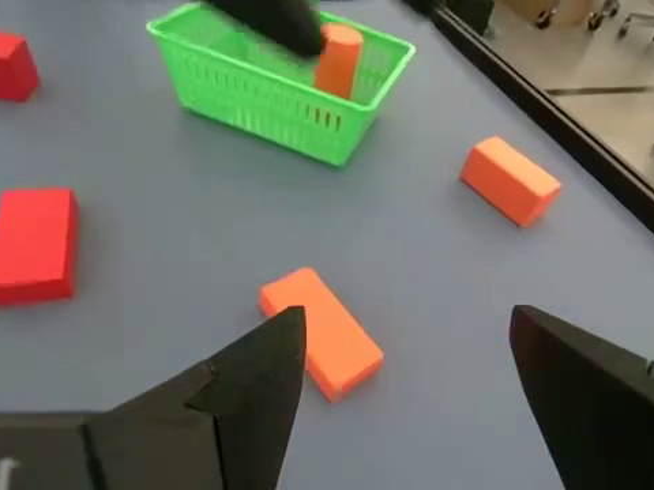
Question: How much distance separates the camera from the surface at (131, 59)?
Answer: 0.352 m

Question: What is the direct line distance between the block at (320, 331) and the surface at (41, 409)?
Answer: 0.111 m

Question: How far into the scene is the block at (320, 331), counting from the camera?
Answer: 0.199 m

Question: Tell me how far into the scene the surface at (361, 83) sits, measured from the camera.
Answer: 0.340 m

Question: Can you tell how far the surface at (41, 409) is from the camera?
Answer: 0.176 m

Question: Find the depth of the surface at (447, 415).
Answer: 0.194 m

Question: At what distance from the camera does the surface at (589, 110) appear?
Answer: 2.301 m

